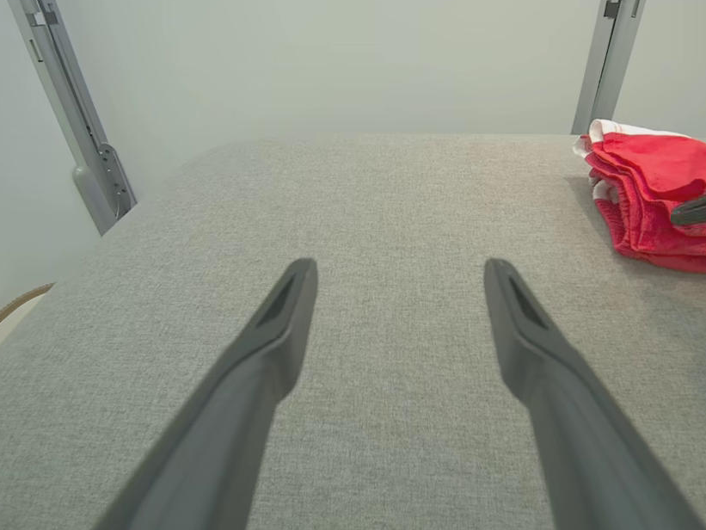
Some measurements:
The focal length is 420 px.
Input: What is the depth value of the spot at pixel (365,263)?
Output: 31.2 centimeters
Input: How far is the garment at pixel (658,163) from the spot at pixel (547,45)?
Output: 52.8 centimeters
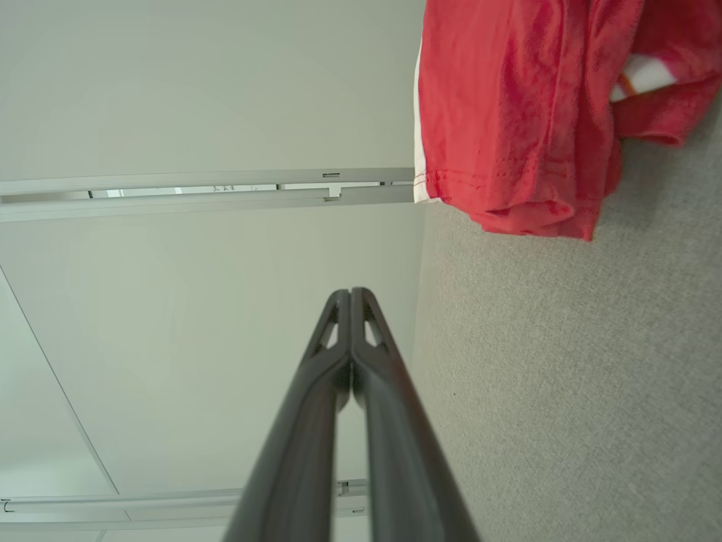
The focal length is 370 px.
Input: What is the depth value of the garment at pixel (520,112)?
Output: 14.3 centimeters
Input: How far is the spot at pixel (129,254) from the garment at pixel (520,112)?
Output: 86.5 centimeters
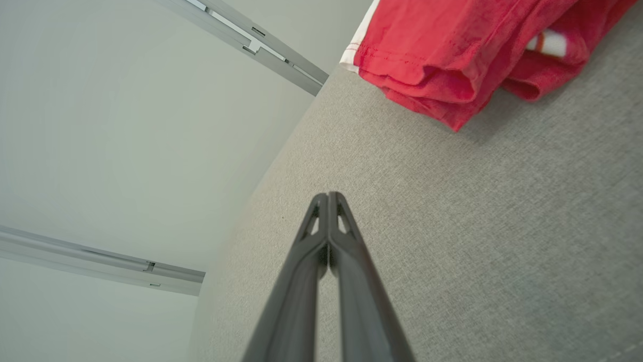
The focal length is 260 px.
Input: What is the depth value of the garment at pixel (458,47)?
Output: 12.6 centimeters
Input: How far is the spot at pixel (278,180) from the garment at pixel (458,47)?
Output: 35.3 centimeters
